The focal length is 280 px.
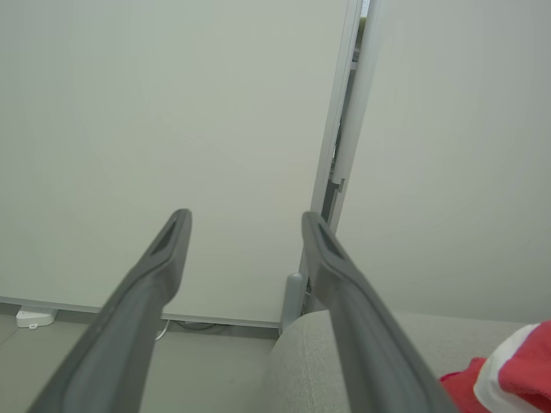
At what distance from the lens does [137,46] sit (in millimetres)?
536

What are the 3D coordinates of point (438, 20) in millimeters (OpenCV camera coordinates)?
(330, -376, 576)

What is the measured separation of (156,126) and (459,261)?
826 mm

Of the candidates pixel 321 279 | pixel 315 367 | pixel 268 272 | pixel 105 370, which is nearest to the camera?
pixel 105 370

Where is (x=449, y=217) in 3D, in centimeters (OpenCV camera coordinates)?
(42.8, 2.7, 72.3)

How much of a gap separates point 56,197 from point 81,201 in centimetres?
5.9

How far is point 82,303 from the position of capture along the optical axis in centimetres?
71.2

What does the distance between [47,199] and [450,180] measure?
0.956 meters

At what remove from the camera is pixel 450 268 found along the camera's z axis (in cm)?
77.3

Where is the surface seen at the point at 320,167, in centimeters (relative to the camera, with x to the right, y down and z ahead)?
(10.2, -9.0, 65.4)

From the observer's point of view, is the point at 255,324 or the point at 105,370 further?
the point at 255,324

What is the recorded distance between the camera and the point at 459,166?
0.681 meters

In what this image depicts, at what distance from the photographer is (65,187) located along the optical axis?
610 mm

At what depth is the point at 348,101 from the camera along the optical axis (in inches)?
24.49

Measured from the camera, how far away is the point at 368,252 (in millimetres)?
736

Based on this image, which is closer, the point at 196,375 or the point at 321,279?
the point at 321,279

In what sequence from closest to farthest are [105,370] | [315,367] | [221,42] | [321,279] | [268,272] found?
[105,370] < [321,279] < [315,367] < [221,42] < [268,272]

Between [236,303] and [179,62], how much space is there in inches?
23.65

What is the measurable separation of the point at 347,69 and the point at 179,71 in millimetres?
349

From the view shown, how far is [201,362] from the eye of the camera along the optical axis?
71.1 centimetres

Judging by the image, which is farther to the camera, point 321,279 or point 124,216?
point 124,216

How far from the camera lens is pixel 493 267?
0.784m

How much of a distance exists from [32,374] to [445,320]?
0.874m
